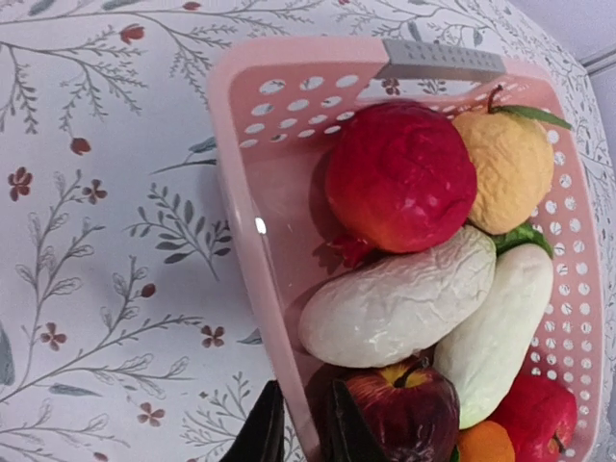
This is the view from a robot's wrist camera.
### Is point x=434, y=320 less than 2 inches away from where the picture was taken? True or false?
false

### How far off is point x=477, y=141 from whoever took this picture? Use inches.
~5.7 inches

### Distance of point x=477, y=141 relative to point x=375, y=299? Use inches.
~3.7 inches

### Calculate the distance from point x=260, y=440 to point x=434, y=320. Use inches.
~3.8 inches

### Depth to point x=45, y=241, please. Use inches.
~5.0 inches

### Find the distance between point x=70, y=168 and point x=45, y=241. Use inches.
~1.5 inches

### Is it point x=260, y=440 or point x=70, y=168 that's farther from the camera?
point x=70, y=168

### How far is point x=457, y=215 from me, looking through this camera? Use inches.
~5.1 inches

